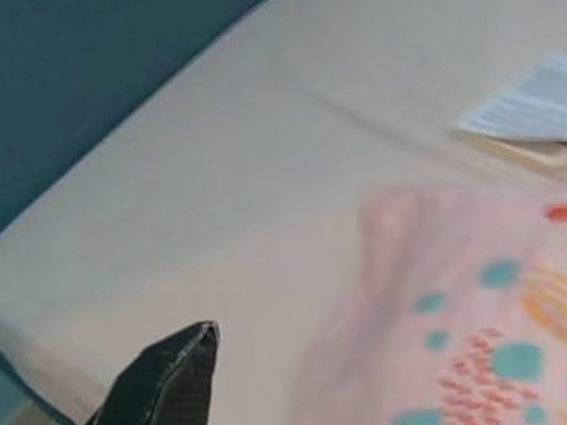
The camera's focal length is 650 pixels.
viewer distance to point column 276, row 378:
22.6 in
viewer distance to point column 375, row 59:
36.8 in
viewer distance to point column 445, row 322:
15.9 in
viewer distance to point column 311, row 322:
24.0 in
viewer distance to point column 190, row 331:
4.2 in
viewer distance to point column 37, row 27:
36.5 in
